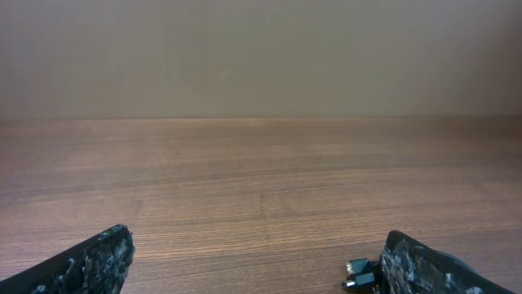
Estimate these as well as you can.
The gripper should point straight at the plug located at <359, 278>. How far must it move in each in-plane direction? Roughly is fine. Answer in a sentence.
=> The horizontal and vertical correction to target the plug located at <359, 278> is 96 millimeters right and 155 millimeters down.
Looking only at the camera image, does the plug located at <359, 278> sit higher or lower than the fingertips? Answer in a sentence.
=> The plug located at <359, 278> is lower in the camera image.
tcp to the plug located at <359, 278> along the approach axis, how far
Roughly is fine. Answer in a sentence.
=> The fingertips would draw even with the plug located at <359, 278> after a forward move of 103 millimeters.
